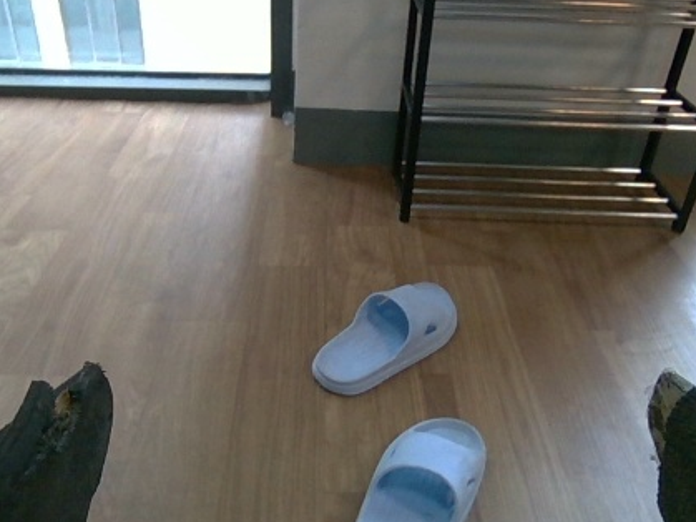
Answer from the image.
(1) Which one is more in the foreground, point (524,486) or the slides at (414,519)?
Solution: slides at (414,519)
(2) How far into the scene is point (35,228), counting from the camera? [mm] A rough figure will do.
Solution: 1094
(3) Please report the distance between the lens and point (688,44). [mm] A rough figure will do.
Solution: 1234
(4) What depth would a depth sensor at the camera report for point (522,190)? [mm] A rough figure will do.
Solution: 1263
(5) How far is point (284,140) from where the picture was taken? [mm] A rough figure will do.
Solution: 1420
(6) i need the depth for point (585,281)
[mm] A rough figure will do.
Solution: 1018
(7) In this picture, how far from the camera is point (577,268)? [mm] A rough figure will do.
Solution: 1046
